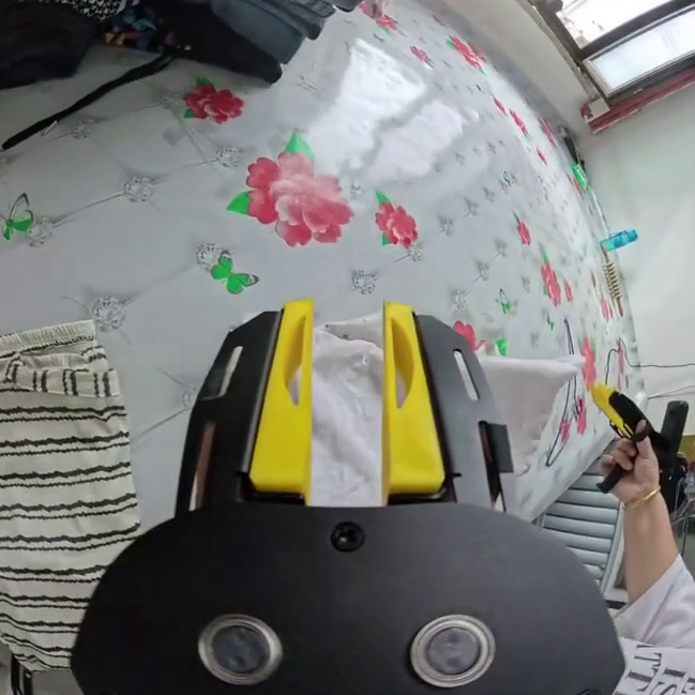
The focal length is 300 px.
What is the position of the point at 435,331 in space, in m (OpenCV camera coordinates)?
(0.031, -0.005, 0.104)

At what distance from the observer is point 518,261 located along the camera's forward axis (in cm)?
62.3

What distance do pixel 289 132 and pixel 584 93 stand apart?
204.7 cm

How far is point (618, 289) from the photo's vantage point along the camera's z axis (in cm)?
122.6

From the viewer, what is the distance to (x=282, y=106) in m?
0.340

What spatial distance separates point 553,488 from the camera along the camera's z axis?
0.617 meters

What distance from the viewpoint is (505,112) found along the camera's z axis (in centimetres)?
81.7

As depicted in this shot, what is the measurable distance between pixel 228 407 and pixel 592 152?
97.45 inches

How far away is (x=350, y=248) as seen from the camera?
1.228 feet

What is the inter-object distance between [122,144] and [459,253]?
53.1 centimetres

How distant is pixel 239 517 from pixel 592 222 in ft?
6.537

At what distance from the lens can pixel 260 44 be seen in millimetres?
255

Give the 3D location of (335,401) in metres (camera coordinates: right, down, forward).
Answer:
(-0.013, 0.058, 0.330)

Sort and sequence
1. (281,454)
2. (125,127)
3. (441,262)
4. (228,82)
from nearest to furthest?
(281,454) < (125,127) < (228,82) < (441,262)

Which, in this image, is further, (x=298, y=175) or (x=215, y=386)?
(x=298, y=175)

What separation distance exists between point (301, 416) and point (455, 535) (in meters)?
0.047

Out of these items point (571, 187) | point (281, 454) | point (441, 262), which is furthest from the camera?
point (571, 187)

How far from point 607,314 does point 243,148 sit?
5.241 feet

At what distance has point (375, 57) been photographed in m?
0.468

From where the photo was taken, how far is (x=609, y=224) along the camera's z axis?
137.7cm

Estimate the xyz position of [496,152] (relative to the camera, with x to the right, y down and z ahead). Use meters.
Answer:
(0.424, -0.537, 0.674)

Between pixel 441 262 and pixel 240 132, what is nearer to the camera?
pixel 240 132
